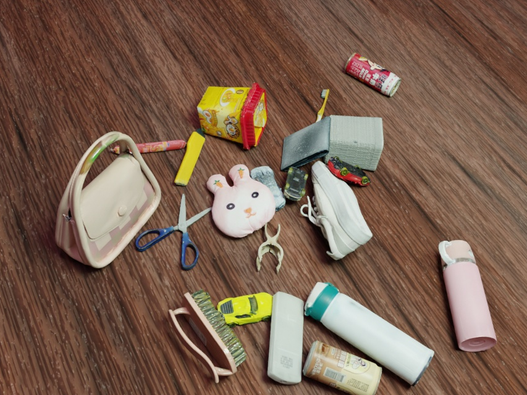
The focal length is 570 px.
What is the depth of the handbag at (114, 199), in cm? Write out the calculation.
Opposite edges: (138, 149), (59, 247)
Real span: about 20.9 cm
Span in the image = sqrt((138 - 59)^2 + (247 - 149)^2) = 126 px
Distance = focal length * real span / span in the image = 570 * 20.9 / 126 = 94.5 cm
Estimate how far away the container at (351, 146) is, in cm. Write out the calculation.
Opposite edges: (329, 142), (383, 142)
Real span: about 11.6 cm
Span in the image = 383 - 329 = 54 px
Distance = focal length * real span / span in the image = 570 * 11.6 / 54 = 122.4 cm
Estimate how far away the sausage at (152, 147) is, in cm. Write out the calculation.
Opposite edges: (110, 151), (186, 144)
Real span: about 15.3 cm
Span in the image = sqrt((186 - 110)^2 + (151 - 144)^2) = 76 px
Distance = focal length * real span / span in the image = 570 * 15.3 / 76 = 114.8 cm
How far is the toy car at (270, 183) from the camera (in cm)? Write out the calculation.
Opposite edges: (254, 168), (283, 207)
Real span: about 9.8 cm
Span in the image = sqrt((283 - 254)^2 + (207 - 168)^2) = 49 px
Distance = focal length * real span / span in the image = 570 * 9.8 / 49 = 114.0 cm
